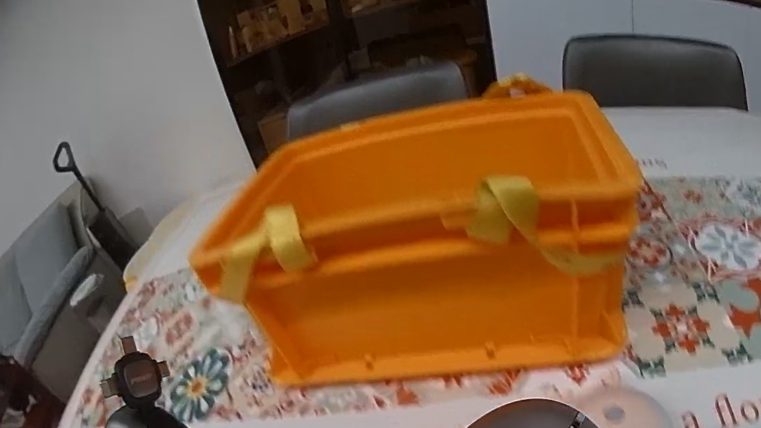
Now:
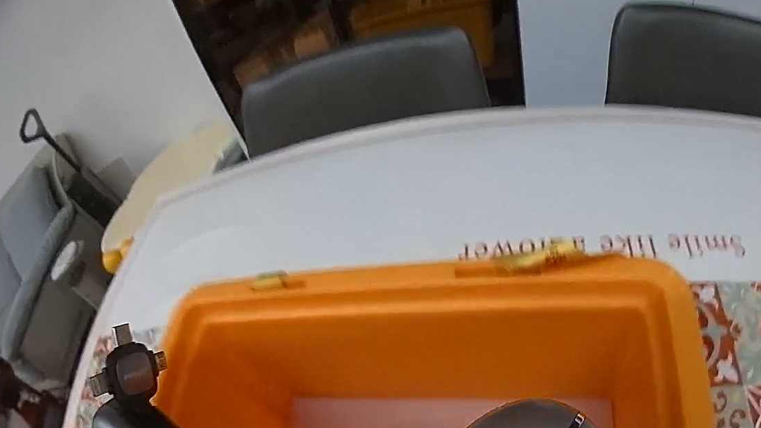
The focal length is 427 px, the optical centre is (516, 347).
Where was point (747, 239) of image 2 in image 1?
[668, 160]
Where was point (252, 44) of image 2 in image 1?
[276, 101]
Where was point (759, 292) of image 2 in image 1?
[679, 182]
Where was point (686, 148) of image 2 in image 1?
[622, 125]
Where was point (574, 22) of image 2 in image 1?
[541, 73]
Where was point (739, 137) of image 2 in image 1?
[664, 117]
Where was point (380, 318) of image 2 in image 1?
[420, 135]
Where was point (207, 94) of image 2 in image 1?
[228, 150]
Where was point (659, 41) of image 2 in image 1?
[597, 61]
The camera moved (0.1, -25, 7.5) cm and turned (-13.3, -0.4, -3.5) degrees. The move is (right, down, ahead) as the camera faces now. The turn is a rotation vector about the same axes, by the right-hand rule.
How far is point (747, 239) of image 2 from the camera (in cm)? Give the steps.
In image 1: (668, 160)
Lens distortion: too large to triangulate
Depth by eye ≈ 37.3 cm
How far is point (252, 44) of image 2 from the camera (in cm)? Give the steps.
In image 1: (276, 101)
Lens distortion: too large to triangulate
Depth by eye ≈ 80.4 cm
